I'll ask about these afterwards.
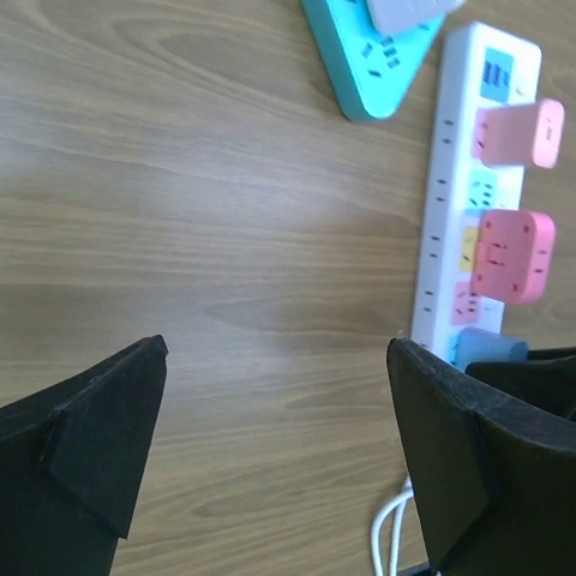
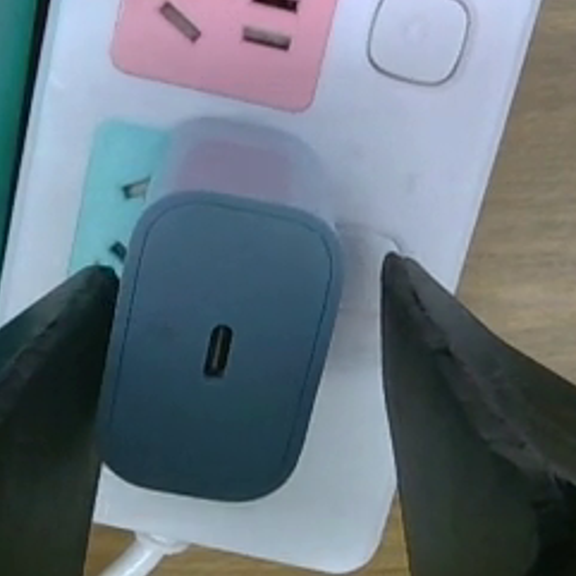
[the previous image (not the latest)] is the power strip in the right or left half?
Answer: Right
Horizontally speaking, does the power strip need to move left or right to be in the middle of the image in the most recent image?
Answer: Left
